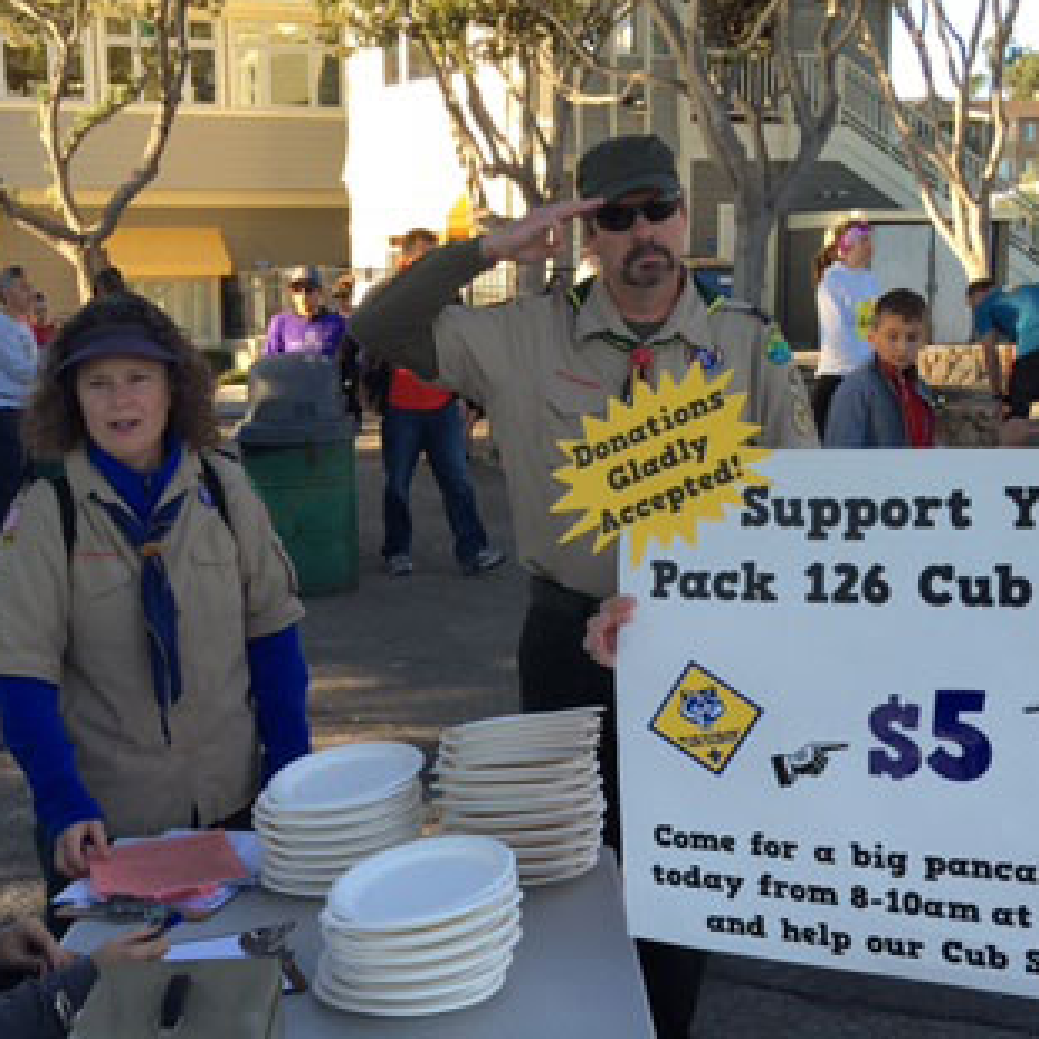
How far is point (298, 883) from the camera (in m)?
3.098
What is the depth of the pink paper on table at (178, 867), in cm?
322.5
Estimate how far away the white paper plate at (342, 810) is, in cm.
310.2
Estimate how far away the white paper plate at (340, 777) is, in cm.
329.1
